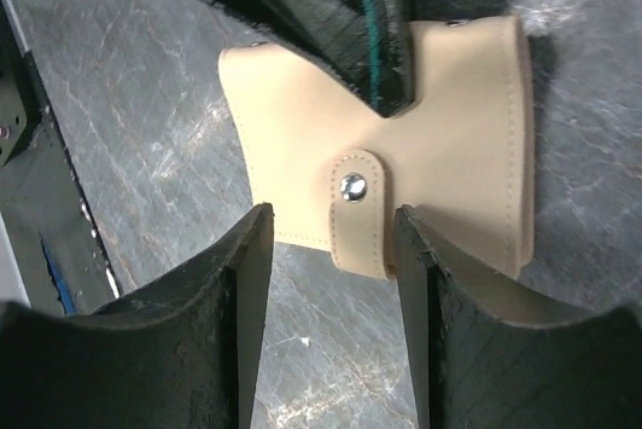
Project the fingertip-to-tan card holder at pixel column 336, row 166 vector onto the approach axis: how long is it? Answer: 2.0 centimeters
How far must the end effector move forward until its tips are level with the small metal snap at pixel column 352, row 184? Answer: 1.2 centimeters
